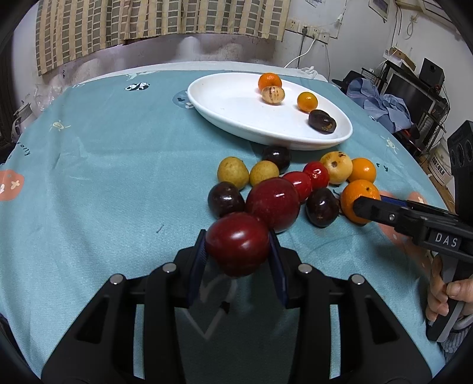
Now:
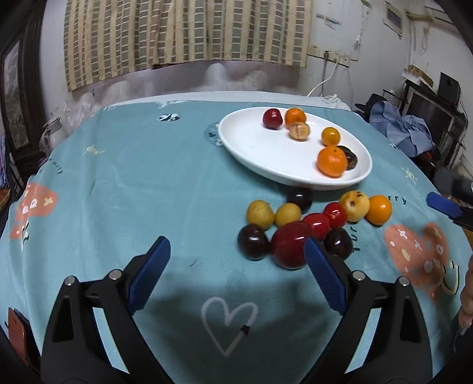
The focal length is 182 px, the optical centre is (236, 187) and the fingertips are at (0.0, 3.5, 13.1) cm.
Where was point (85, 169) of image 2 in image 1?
[50, 144]
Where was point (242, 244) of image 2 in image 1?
[213, 204]
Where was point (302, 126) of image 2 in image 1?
[276, 89]
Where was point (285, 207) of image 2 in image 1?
[261, 164]
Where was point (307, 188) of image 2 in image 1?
[284, 146]
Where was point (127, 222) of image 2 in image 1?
[90, 191]
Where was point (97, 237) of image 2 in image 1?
[60, 211]
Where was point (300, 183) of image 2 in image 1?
[277, 140]
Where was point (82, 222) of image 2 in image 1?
[45, 198]
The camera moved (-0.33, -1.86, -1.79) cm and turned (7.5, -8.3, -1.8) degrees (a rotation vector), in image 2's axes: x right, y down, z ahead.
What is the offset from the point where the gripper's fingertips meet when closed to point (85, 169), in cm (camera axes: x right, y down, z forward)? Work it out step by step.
Match in image 1: (50, 144)
Lens distortion: too large to triangulate
Estimated depth ≈ 21.0 cm
Right of the camera ≈ -23.5 cm
Down from the camera ≈ -2.9 cm
From the fingertips = (right, down, depth) - fingertips = (-23.5, -2.9, 21.0) - (0.0, 3.5, 13.1) = (-23.5, -6.4, 7.9) cm
If I closed now, would that point be between the fingertips? no
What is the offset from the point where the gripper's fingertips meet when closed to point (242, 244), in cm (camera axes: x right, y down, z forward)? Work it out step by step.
Match in image 1: (213, 204)
Lens distortion: too large to triangulate
Estimated depth ≈ 14.5 cm
Right of the camera ≈ 0.5 cm
Down from the camera ≈ 4.7 cm
From the fingertips = (right, down, depth) - fingertips = (0.5, 4.7, 14.5) - (0.0, 3.5, 13.1) = (0.5, 1.2, 1.4) cm
If I closed now, would that point be between the fingertips? maybe
